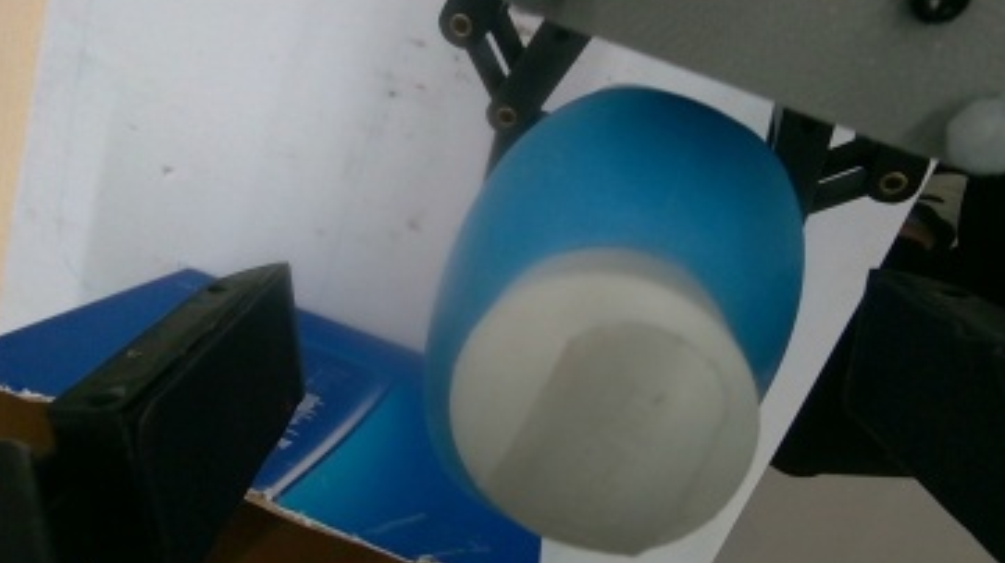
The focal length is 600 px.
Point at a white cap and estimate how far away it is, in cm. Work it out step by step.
Position in the image: (606, 403)
Edges: (534, 270), (668, 538)
Apparent size = sqrt((668 - 534)^2 + (538 - 270)^2) = 300 px
Physical size ≈ 2.6 cm
Depth = focal length * physical size / apparent size = 600 * 2.6 / 300 = 5.2 cm
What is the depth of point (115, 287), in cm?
38.8
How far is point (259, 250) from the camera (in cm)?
37.4
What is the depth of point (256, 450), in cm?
9.7
